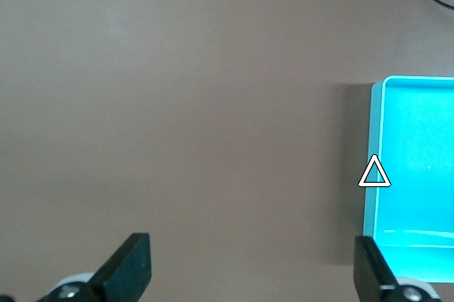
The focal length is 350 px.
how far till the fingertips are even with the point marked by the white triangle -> 39.3 centimeters
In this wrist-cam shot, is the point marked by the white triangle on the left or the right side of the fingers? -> right
